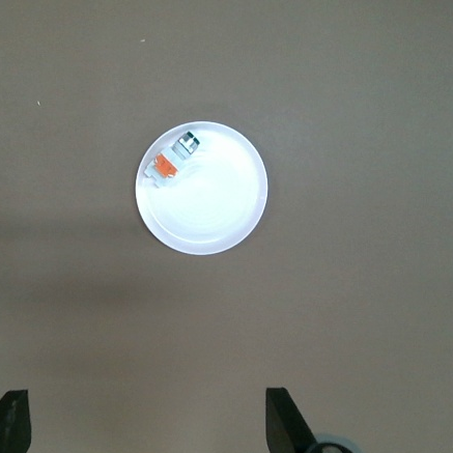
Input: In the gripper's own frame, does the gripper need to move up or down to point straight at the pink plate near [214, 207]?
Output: You'd move up.
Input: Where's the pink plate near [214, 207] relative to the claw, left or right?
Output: Right for the pink plate near [214, 207].
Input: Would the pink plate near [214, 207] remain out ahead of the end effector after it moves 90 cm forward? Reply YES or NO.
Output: NO
